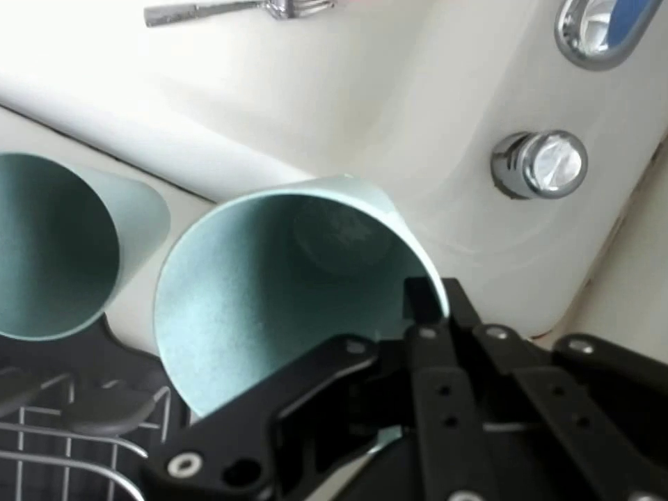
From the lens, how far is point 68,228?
0.32m

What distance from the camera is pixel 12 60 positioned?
33.6 cm

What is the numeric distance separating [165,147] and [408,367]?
28.2 centimetres

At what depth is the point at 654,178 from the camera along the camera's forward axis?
1.145ft

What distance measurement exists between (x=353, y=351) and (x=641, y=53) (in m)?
0.33

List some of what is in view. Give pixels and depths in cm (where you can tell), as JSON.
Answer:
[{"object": "dish rack", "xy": [18, 445]}, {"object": "chrome cap", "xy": [546, 163], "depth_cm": 29.7}]

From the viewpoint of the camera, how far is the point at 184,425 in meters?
0.36

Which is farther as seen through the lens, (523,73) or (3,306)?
(523,73)

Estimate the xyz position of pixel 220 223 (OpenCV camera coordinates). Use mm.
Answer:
(-37, -9, 168)

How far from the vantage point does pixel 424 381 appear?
9.9 centimetres

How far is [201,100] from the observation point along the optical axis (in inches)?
20.34

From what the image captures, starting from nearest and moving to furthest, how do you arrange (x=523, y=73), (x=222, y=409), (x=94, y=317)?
(x=222, y=409)
(x=94, y=317)
(x=523, y=73)

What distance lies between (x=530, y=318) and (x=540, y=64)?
0.574 ft

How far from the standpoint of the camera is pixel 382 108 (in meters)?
0.52

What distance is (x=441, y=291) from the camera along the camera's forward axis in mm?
140

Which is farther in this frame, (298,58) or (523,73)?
(298,58)

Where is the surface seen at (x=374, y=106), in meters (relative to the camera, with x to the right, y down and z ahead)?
(0.041, -0.147, 0.523)

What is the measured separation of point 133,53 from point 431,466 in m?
0.53
